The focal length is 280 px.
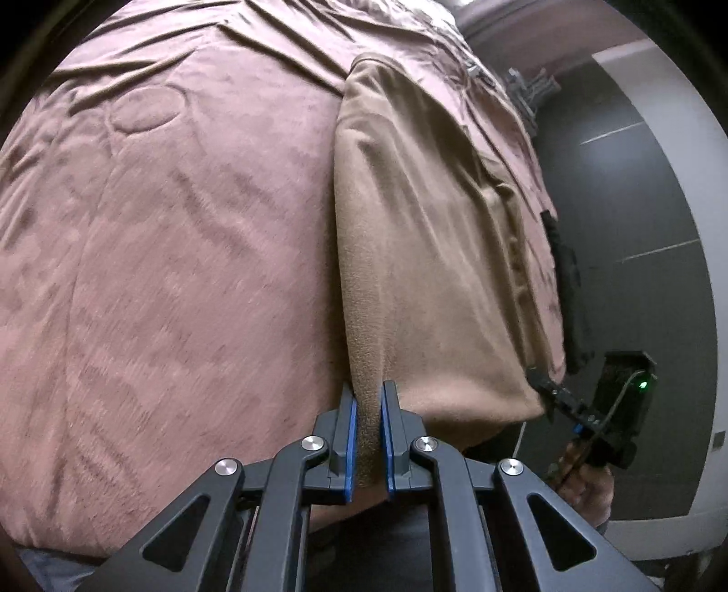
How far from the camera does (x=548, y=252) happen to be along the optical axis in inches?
18.37

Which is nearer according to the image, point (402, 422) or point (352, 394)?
point (402, 422)

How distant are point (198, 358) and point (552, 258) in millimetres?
607

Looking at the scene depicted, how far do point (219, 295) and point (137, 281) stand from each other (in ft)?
0.13

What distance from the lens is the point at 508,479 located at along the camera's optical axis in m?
0.06

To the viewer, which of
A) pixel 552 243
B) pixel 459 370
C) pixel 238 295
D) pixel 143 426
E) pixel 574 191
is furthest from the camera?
pixel 574 191

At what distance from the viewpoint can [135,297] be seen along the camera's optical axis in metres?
0.09

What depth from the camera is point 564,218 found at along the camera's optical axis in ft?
3.94

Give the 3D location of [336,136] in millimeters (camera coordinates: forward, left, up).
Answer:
(158, 19, 118)

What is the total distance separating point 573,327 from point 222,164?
617 mm

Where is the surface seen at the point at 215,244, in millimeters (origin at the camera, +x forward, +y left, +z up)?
(114, 69, 33)

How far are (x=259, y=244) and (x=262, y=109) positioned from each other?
10.0 cm

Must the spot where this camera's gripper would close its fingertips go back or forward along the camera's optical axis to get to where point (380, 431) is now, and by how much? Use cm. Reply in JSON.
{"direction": "back", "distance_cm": 2.5}

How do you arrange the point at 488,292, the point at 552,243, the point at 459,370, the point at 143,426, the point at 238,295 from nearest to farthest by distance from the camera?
the point at 143,426 < the point at 238,295 < the point at 459,370 < the point at 488,292 < the point at 552,243

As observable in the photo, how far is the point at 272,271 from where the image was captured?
0.13 meters

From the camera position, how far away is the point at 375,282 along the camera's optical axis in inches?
5.25

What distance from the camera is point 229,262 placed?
0.384 feet

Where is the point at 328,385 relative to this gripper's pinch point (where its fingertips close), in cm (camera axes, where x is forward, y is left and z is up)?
(0.7, 1.8, -0.1)

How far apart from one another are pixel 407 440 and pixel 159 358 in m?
0.10

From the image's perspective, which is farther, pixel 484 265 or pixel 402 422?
pixel 484 265

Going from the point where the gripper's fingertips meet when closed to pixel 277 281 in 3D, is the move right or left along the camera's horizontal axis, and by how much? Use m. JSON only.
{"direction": "left", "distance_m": 0.042}

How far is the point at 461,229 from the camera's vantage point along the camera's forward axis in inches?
8.37

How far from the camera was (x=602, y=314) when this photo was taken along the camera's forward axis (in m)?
1.07

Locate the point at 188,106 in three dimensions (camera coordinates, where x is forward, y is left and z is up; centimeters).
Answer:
(10.6, 10.5, 12.4)

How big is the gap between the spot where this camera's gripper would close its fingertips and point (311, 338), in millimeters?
35

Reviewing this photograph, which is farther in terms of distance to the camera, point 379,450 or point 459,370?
point 459,370
